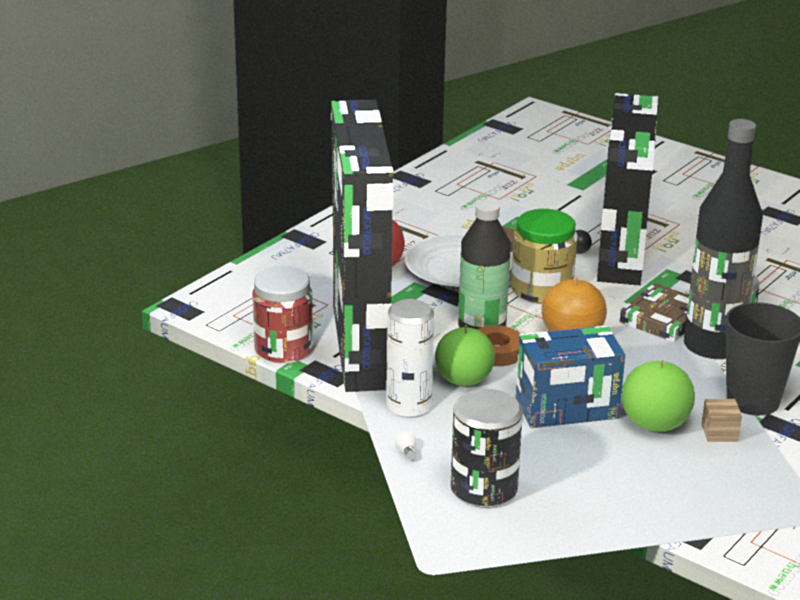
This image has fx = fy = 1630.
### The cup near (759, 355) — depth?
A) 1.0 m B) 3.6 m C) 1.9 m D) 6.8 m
C)

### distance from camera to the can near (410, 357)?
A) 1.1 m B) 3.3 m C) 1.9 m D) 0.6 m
C)

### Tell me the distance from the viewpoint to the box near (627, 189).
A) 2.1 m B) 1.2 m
A)

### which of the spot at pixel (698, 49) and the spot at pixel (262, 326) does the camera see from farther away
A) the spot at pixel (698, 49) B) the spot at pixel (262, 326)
A)

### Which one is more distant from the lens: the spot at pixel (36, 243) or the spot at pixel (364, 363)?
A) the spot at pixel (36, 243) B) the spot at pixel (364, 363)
A)

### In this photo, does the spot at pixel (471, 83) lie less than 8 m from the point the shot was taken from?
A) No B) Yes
B)

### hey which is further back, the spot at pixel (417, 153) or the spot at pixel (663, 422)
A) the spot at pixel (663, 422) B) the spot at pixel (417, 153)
B)

